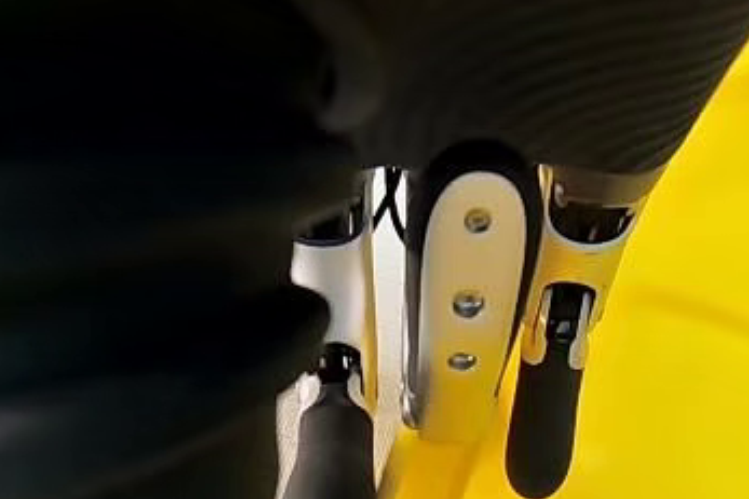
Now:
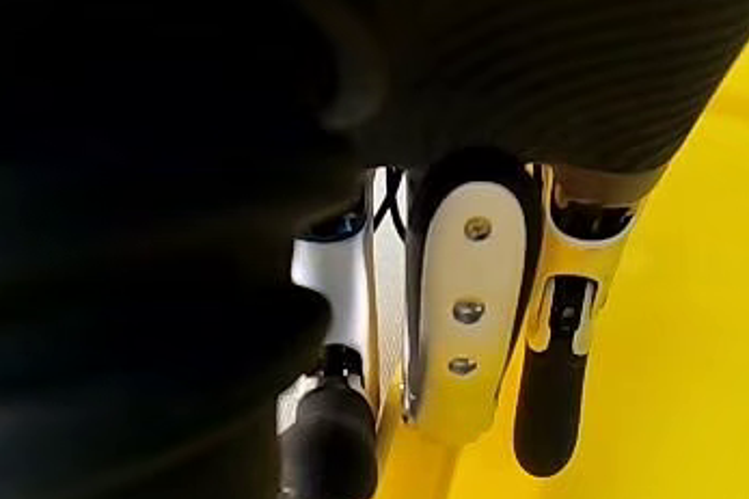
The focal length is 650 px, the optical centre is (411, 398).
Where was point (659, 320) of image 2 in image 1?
out of view
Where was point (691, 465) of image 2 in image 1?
out of view
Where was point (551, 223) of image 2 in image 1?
on the gripper
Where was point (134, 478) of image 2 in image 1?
on the gripper
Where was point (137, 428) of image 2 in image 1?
on the gripper
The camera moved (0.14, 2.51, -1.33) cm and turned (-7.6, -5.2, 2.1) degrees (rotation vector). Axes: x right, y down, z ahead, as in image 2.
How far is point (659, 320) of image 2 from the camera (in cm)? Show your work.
Same point in image 1: out of view, so can't triangulate
Depth ≈ 19.3 cm
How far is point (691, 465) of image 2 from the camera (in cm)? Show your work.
Same point in image 1: out of view, so can't triangulate
Depth ≈ 18.9 cm
